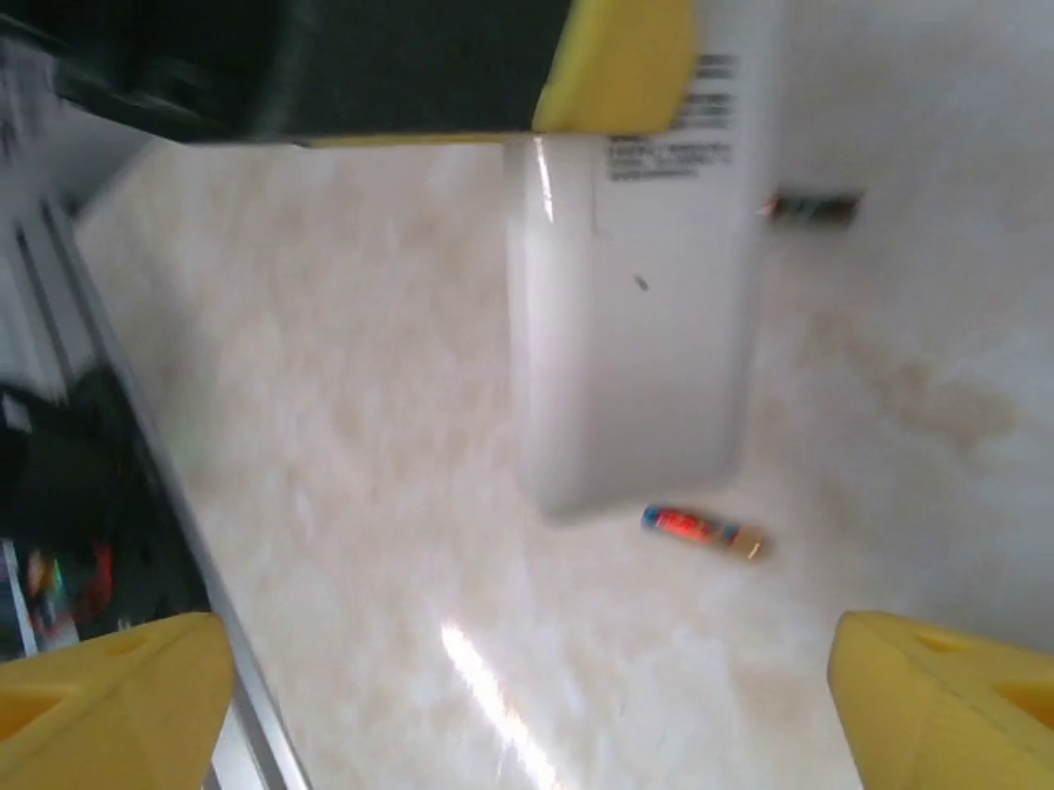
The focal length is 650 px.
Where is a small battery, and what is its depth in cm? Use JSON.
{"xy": [689, 525], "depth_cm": 23.6}
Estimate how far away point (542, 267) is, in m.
0.12
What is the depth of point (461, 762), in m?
0.24
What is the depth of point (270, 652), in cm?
29.3
